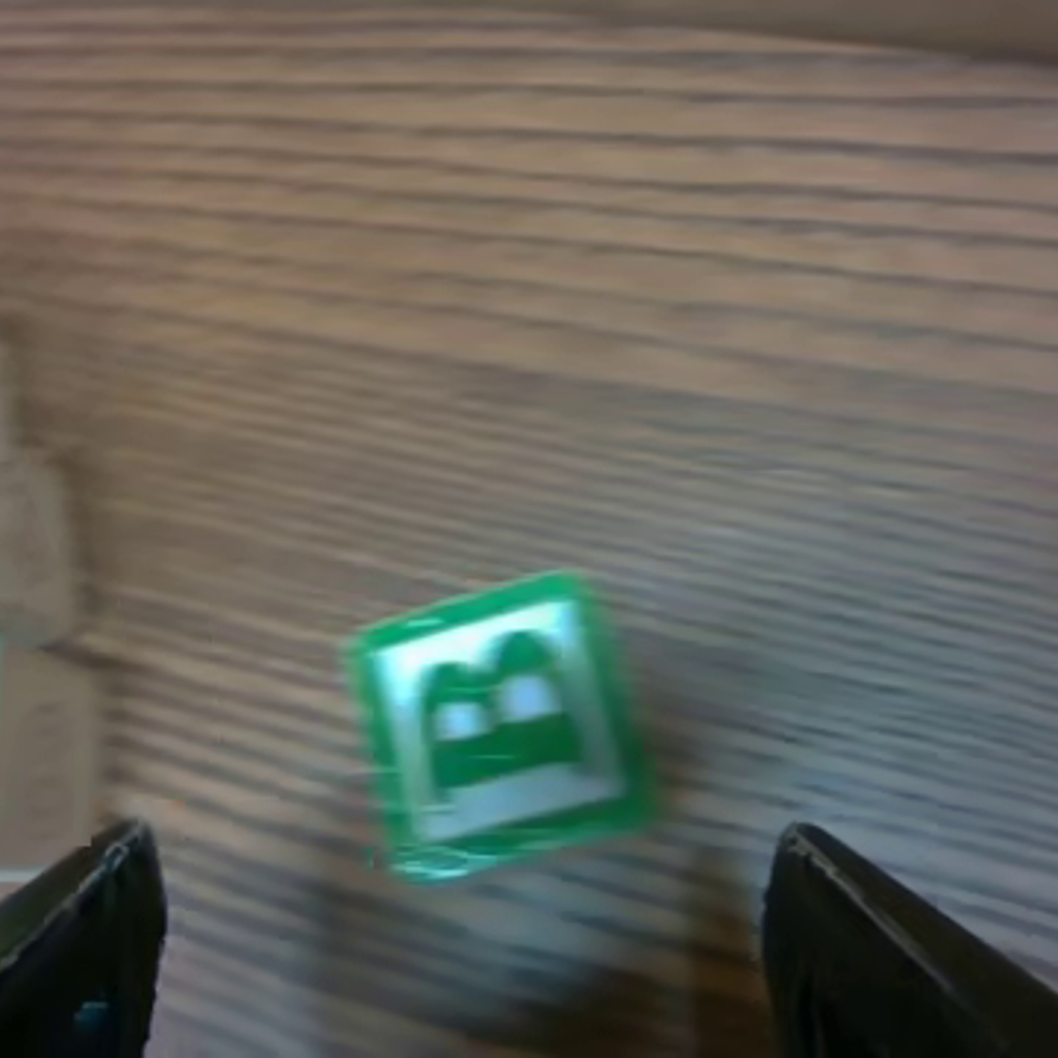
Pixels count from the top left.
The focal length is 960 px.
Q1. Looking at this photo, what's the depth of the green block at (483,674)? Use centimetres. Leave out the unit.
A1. 11.0

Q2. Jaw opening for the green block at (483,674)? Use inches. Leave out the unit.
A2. 1.2

